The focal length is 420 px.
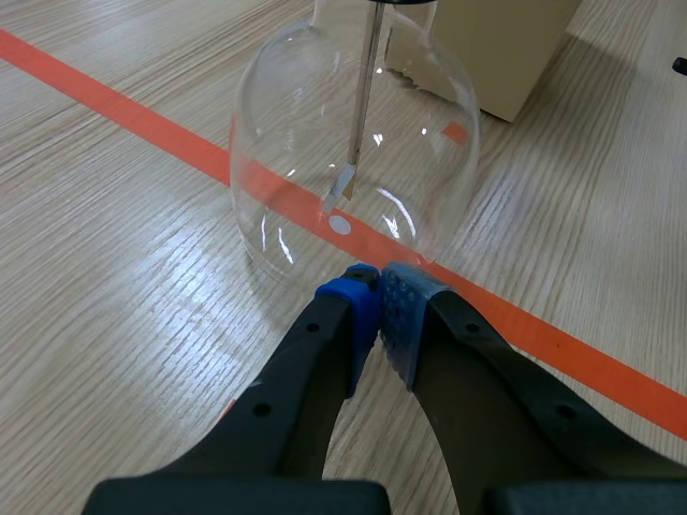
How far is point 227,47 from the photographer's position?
0.928 ft

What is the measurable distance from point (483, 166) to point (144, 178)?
186mm

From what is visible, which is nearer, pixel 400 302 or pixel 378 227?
pixel 400 302

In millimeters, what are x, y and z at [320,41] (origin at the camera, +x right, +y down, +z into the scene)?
(-7, -62, 115)

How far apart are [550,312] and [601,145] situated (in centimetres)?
15.1

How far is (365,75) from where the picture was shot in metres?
0.12

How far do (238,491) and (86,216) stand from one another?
0.19 meters

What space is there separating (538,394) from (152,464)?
126 mm

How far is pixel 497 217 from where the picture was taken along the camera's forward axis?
225 mm

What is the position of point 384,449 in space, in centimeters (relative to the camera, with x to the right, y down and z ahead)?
(1.4, 6.6, 15.1)

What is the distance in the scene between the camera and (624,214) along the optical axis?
0.24 metres

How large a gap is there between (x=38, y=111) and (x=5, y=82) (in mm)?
33

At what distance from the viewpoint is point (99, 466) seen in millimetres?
136

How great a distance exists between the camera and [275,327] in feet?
0.56

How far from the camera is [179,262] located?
7.22 inches

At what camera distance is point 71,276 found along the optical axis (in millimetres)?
172

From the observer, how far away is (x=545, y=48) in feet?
0.77

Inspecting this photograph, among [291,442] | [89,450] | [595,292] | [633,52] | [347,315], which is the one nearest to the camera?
[291,442]

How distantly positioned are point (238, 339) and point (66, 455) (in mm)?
67

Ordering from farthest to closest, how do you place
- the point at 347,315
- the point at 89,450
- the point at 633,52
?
the point at 633,52
the point at 89,450
the point at 347,315

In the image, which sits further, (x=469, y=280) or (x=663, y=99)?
(x=663, y=99)

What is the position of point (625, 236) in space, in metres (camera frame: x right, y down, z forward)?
(0.154, -0.016, 0.230)
